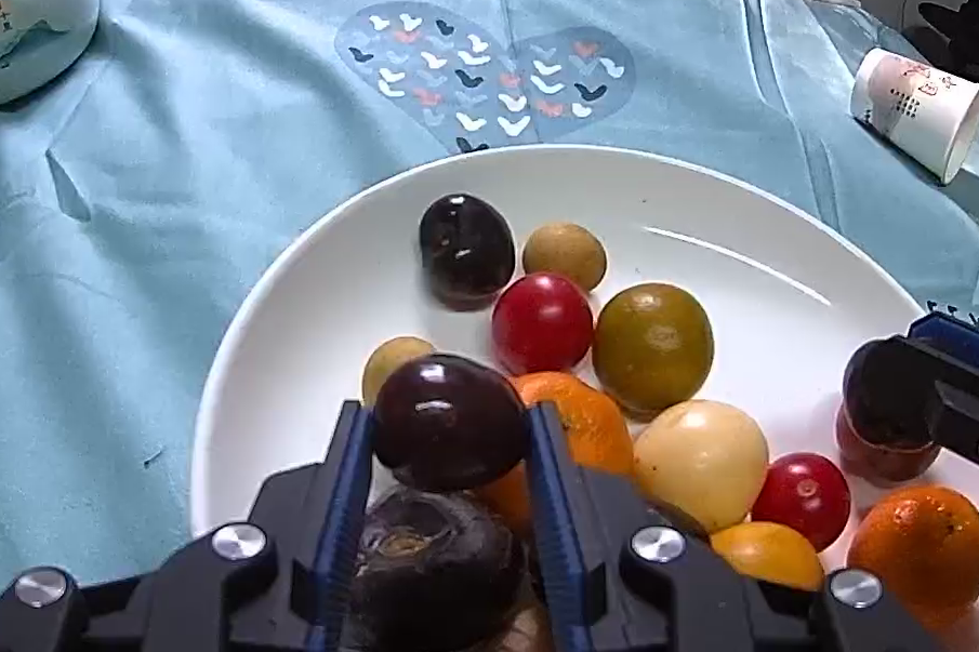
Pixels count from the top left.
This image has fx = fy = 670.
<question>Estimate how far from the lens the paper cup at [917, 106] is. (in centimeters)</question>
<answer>The camera is 32.8 cm from the paper cup at [917, 106].</answer>
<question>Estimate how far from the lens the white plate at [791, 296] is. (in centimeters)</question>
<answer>The camera is 23.5 cm from the white plate at [791, 296].</answer>
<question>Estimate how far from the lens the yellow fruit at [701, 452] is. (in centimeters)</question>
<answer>The camera is 15.3 cm from the yellow fruit at [701, 452].</answer>
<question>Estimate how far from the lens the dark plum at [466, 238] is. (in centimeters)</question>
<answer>The camera is 21.1 cm from the dark plum at [466, 238].</answer>
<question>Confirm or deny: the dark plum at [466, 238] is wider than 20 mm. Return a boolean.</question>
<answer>True</answer>
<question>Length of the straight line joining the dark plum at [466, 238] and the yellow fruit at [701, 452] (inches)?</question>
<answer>Roughly 3.9 in.</answer>
